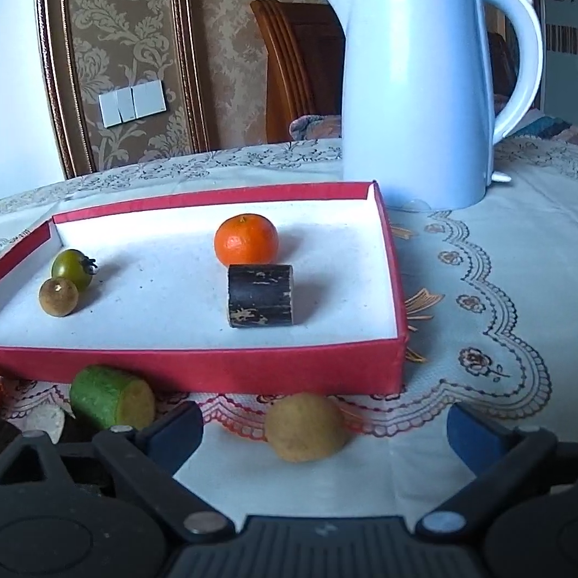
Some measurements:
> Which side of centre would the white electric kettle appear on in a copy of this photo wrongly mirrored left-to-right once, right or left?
left
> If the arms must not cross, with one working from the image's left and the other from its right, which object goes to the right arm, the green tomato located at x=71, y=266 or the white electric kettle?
the white electric kettle
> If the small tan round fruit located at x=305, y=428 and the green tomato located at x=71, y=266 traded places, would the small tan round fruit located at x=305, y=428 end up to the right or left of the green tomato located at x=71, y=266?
left
